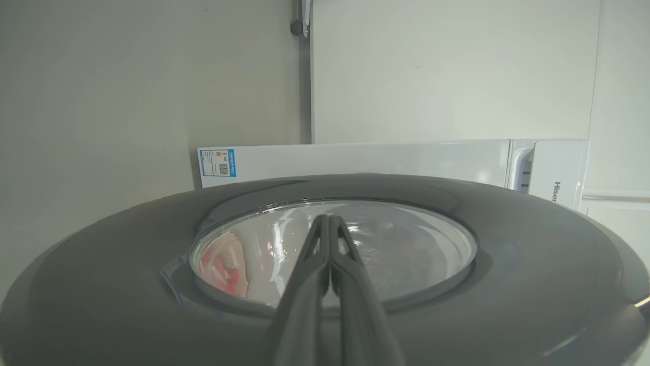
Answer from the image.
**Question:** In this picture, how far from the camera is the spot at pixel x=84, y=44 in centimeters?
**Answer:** roughly 38.9 centimeters

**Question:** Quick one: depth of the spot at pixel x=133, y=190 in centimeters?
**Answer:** roughly 48.8 centimeters

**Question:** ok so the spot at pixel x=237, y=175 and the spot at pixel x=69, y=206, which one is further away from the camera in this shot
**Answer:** the spot at pixel x=237, y=175

